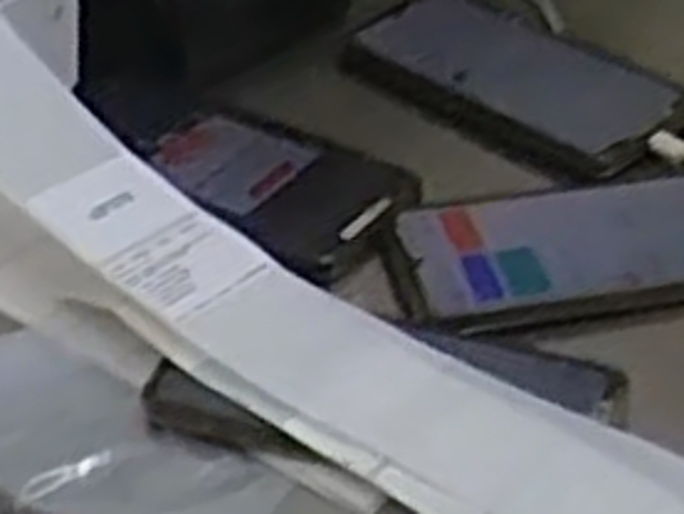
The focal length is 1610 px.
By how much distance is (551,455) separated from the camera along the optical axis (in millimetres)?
565

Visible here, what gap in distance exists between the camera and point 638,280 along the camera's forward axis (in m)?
0.640

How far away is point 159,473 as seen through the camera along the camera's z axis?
1.947 ft

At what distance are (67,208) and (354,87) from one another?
0.667 ft

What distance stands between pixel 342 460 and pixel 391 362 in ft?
0.156

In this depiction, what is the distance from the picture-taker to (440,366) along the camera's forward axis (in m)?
0.604

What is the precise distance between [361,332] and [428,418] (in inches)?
2.15

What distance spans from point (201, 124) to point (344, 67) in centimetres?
9.5

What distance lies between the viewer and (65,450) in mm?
597

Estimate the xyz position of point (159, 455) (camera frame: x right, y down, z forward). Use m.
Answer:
(-0.068, 0.074, 0.599)

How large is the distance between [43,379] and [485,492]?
0.186 meters

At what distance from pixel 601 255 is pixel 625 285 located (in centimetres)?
2.5

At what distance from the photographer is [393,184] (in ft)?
2.324

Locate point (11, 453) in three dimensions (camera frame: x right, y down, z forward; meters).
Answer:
(-0.121, 0.072, 0.596)

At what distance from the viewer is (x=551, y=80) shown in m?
0.778

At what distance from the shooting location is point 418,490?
0.558 meters

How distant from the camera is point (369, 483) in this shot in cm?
56.7

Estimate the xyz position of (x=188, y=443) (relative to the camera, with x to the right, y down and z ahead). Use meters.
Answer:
(-0.057, 0.069, 0.599)
